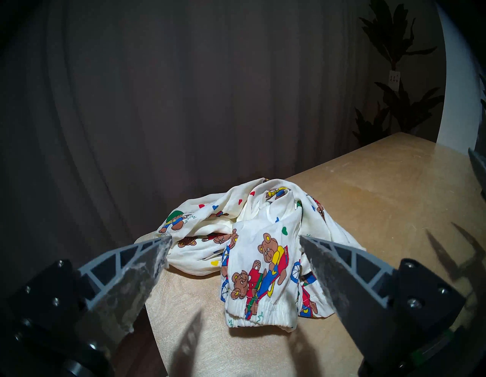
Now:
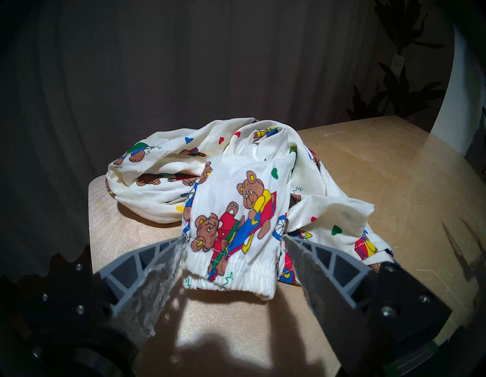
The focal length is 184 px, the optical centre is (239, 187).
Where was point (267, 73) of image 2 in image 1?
[271, 115]
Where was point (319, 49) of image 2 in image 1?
[316, 83]
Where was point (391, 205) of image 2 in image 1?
[397, 233]
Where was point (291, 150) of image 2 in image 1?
[297, 205]
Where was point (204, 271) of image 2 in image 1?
[242, 313]
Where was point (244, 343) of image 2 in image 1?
[274, 366]
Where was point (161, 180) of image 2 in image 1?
[197, 241]
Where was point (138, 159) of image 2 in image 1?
[178, 227]
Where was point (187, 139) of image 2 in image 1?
[214, 207]
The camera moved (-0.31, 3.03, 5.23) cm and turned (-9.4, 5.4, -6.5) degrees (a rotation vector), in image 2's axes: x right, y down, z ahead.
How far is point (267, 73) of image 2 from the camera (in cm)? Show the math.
In image 1: (271, 115)
Lens distortion: too large to triangulate
Estimated depth ≈ 86.1 cm
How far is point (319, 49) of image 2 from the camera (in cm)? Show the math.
In image 1: (316, 83)
Lens distortion: too large to triangulate
Estimated depth ≈ 89.1 cm
